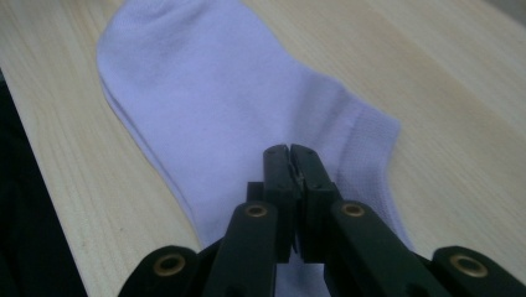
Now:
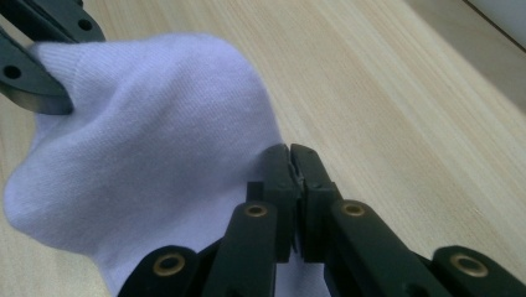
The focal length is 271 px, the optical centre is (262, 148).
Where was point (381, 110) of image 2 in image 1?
out of view
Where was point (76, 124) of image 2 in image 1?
moved
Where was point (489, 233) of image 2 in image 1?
[383, 25]
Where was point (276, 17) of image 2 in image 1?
out of view
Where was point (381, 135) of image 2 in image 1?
out of view
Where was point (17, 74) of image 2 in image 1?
moved
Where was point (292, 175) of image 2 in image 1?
on the gripper
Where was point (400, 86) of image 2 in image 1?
out of view
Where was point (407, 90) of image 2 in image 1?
out of view
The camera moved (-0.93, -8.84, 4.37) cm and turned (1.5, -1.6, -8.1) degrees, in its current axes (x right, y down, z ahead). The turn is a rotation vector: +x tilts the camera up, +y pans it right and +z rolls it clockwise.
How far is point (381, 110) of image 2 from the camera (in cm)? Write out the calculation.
Same point in image 1: out of view, so can't triangulate
Depth: about 12.8 cm
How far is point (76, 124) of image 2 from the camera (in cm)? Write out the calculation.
Same point in image 1: it moved, so can't triangulate
Depth: about 8.0 cm
